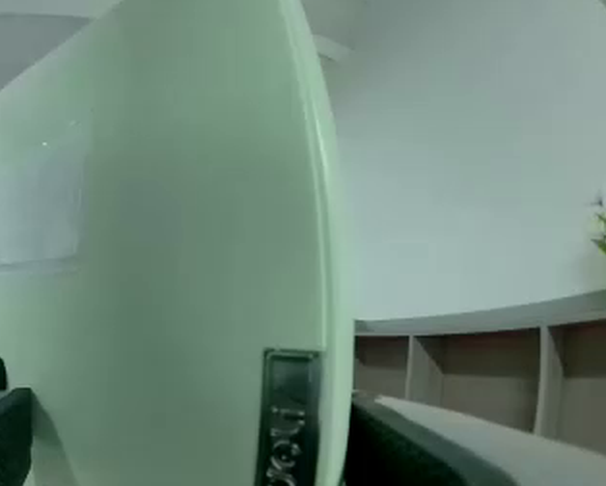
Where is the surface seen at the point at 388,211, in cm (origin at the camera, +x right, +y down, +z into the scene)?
(31.9, -11.5, 114.1)

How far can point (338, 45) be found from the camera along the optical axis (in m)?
1.586

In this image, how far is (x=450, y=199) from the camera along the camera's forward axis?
2.974 feet

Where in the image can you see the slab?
[163,326]

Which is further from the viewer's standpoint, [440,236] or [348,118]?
[348,118]

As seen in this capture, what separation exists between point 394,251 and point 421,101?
561 mm

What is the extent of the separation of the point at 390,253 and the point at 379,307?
18.9cm

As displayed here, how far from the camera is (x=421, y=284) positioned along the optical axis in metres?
0.928

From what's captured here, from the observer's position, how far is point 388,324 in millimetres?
982

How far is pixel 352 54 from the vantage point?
5.290 ft

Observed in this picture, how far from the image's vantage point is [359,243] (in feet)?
4.105

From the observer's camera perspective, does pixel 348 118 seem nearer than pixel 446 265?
No

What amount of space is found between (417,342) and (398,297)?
0.277 m

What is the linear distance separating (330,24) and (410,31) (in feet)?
2.021

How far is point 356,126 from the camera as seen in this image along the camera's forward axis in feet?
4.793

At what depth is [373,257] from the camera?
116.3cm

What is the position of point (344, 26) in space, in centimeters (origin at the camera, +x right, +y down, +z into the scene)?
(33.9, -127.4, 161.2)

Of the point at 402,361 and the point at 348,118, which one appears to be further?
the point at 348,118
